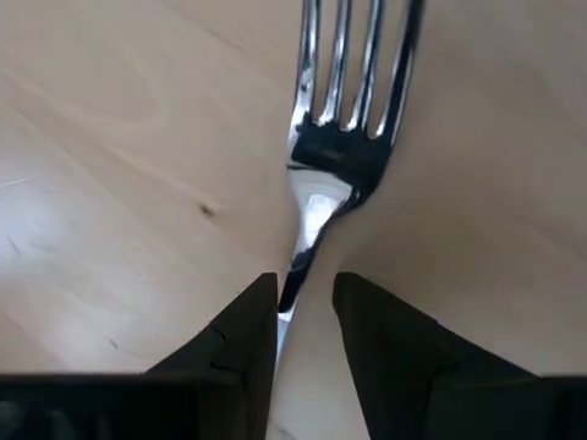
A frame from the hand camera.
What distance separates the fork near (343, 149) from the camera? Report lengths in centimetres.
Looks like 8.6 cm.
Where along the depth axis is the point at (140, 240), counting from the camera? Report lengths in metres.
0.109 m.
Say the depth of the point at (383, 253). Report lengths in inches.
Around 3.5 in.
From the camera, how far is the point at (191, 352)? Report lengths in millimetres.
Somewhere near 60 mm.
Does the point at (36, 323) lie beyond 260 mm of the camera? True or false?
False.
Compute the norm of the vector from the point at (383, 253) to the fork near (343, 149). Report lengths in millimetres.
That's roughly 25 mm.
